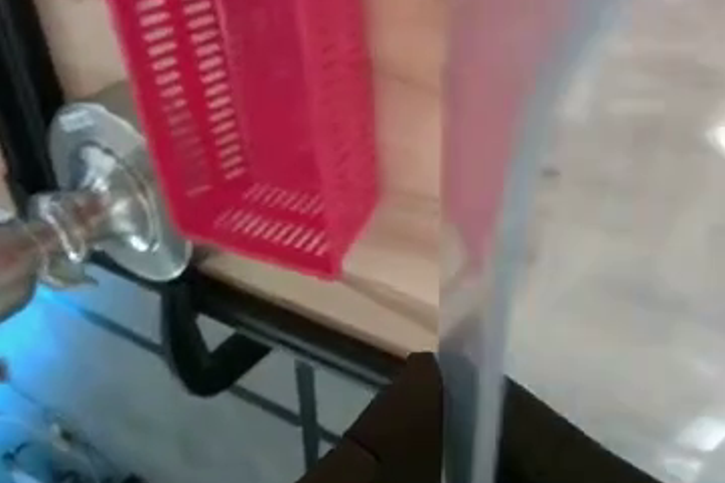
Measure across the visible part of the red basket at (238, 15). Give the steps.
Real span ≈ 11.8 cm
Opposite edges: (139, 111), (370, 93)
Span in pixels = √((370 - 139)² + (111 - 93)²) = 232 px
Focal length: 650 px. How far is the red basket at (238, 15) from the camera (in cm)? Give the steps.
Depth = focal length · real span / span in pixels = 650 · 11.8 / 232 = 33.1 cm
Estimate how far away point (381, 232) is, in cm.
36.0
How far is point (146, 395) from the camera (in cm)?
288.9
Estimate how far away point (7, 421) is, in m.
4.06
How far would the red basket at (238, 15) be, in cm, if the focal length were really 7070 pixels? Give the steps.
Depth = focal length · real span / span in pixels = 7070 · 11.8 / 232 = 359.6 cm
